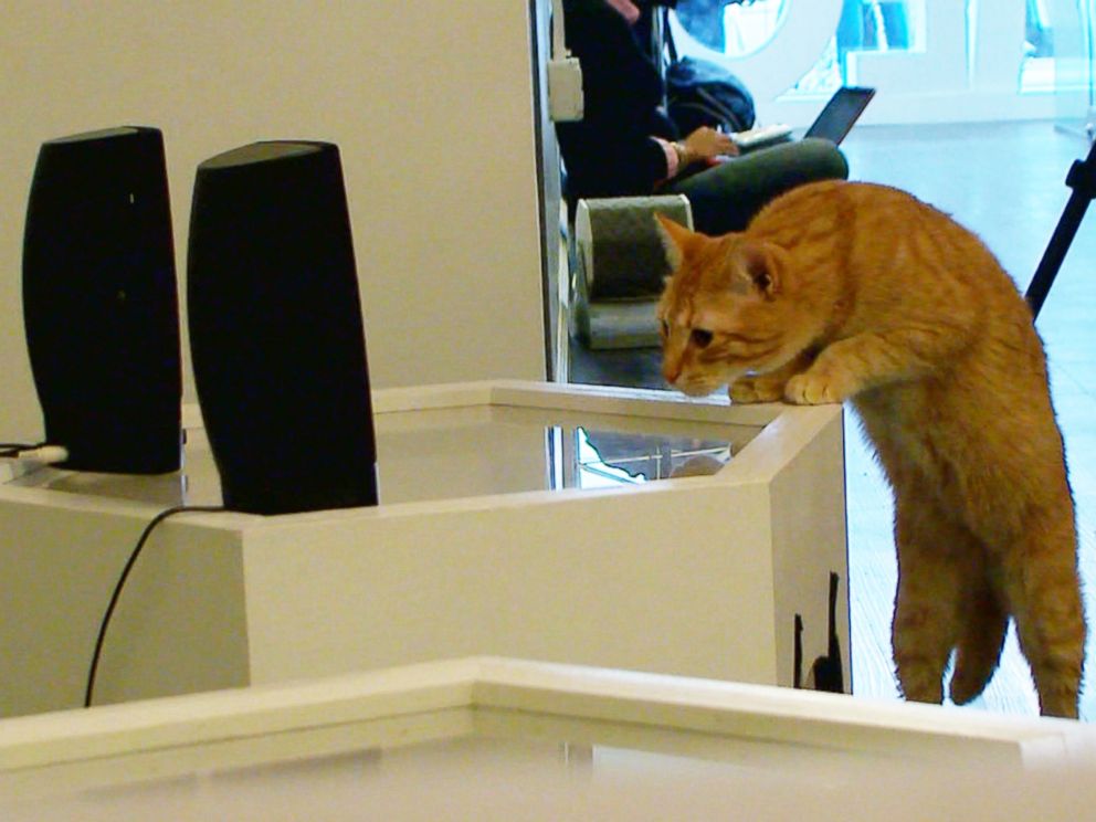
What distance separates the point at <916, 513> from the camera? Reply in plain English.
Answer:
The point at <916, 513> sits about 2.10 metres away.
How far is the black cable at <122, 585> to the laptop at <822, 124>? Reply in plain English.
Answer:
Around 3.20 metres.
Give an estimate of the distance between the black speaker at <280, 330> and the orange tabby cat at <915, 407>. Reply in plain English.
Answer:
About 0.73 metres, straight-line.
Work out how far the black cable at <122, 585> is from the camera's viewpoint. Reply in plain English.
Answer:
The black cable at <122, 585> sits about 1.45 metres away.
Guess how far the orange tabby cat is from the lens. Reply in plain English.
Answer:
Looks like 1.99 metres.
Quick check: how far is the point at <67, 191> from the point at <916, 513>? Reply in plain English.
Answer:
That's roughly 0.85 metres.
